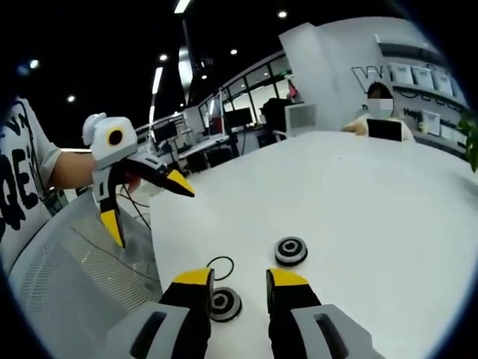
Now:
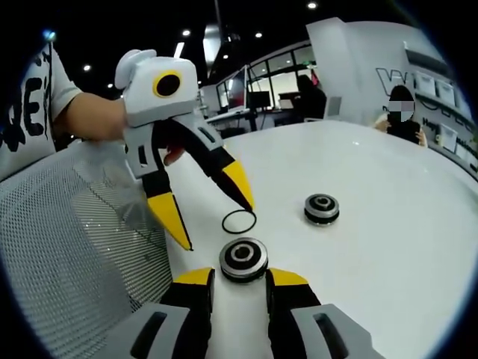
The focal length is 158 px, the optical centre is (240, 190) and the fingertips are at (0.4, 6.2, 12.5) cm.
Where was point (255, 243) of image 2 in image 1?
[230, 292]
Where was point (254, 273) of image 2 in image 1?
[230, 316]
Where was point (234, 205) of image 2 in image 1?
[214, 250]
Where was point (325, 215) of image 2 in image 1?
[293, 260]
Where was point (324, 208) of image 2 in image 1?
[292, 253]
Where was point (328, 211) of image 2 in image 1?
[296, 255]
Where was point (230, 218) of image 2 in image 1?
[212, 265]
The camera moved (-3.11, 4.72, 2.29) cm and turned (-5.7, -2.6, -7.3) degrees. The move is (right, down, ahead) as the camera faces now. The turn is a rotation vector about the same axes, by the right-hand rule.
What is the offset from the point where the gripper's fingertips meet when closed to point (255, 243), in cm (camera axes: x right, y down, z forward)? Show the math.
In image 1: (230, 292)
Lens distortion: too large to triangulate
Depth ≈ 13.4 cm
Right of the camera ≈ 1.3 cm
Down from the camera ≈ 4.7 cm
Offset = (right, down, depth) - fingertips = (1.3, 4.7, 13.4) - (0.4, 6.2, 12.5) = (0.9, -1.5, 0.9) cm
Would closing now pinch that exact spot? maybe
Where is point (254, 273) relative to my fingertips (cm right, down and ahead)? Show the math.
In image 1: (230, 316)
Lens distortion: too large to triangulate
Depth ≈ 11.4 cm
Right of the camera ≈ 1.1 cm
Down from the camera ≈ 6.7 cm
Offset = (right, down, depth) - fingertips = (1.1, 6.7, 11.4) - (0.4, 6.2, 12.5) = (0.7, 0.5, -1.1) cm
Would closing now pinch that exact spot? yes
